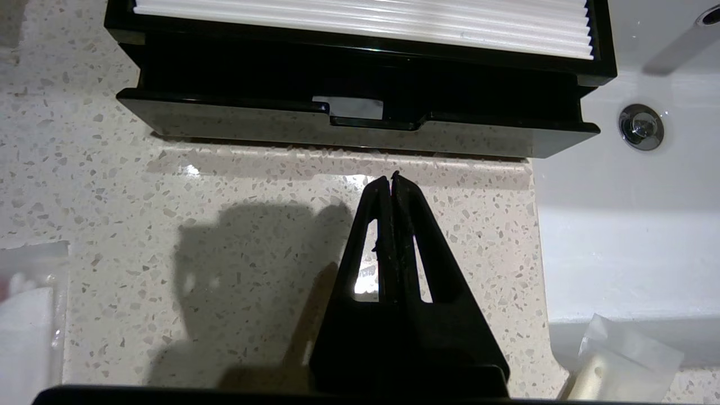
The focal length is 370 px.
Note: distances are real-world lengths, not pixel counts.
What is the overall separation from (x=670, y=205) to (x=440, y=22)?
35.3cm

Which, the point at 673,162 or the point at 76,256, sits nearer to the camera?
the point at 76,256

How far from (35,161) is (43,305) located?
71 mm

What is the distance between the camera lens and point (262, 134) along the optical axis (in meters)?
0.18

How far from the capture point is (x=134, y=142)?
19.1 cm

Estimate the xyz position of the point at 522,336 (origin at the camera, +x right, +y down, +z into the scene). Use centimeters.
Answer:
(8.8, 7.1, 20.0)

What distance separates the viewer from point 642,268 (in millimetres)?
349

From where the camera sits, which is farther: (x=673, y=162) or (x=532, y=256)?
(x=673, y=162)

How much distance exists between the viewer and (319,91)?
7.23 inches

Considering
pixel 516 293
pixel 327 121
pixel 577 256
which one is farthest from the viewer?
pixel 577 256

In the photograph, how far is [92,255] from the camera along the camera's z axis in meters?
0.18

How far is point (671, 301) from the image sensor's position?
345mm

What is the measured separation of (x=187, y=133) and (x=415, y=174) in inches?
4.73

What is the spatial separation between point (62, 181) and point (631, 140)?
0.47 meters

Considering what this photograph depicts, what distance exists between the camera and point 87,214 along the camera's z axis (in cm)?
18.1

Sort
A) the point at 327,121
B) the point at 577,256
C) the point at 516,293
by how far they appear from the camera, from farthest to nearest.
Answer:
the point at 577,256 → the point at 516,293 → the point at 327,121

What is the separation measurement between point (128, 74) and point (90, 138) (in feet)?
0.13

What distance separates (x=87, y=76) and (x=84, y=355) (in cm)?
14.2

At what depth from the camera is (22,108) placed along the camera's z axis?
187 millimetres

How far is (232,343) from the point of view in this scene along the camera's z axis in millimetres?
179

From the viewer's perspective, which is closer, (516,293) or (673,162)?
(516,293)

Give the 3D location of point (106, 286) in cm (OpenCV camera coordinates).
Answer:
(-12.3, 3.9, 17.6)

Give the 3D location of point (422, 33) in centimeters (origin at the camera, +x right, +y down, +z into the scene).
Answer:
(2.5, -7.1, 15.0)
